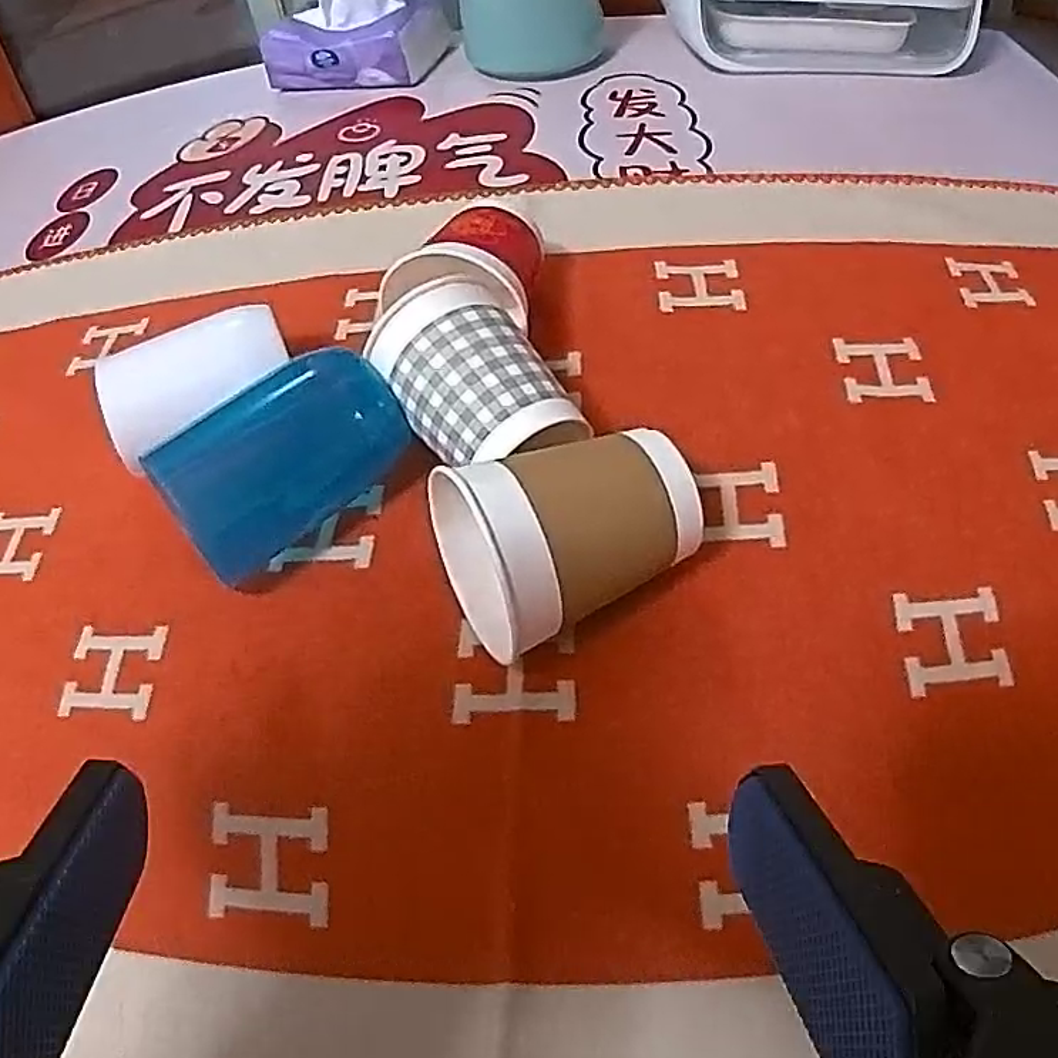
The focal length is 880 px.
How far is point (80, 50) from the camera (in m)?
0.79
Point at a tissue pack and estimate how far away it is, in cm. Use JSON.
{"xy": [370, 34], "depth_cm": 63.6}
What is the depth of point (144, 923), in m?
0.30
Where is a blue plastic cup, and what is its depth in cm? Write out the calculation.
Location: (315, 433)
Edges: (184, 529), (389, 389)
Size in the image = √((389 − 184)² + (529 − 389)²) = 248 px
Physical size ≈ 10.7 cm
Distance from the camera = focal length × physical size / size in the image = 880 × 10.7 / 248 = 38.0 cm
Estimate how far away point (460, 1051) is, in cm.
25.8
